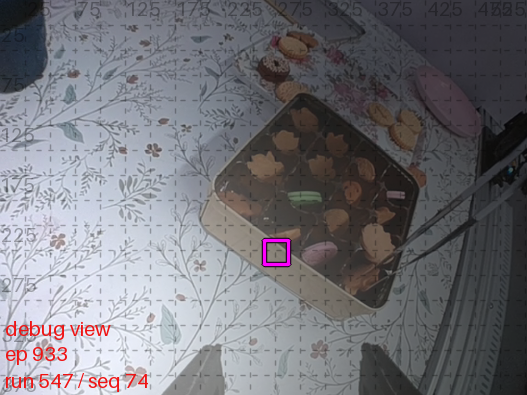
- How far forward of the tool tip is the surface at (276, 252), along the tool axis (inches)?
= 5.4
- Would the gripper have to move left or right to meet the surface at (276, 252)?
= left
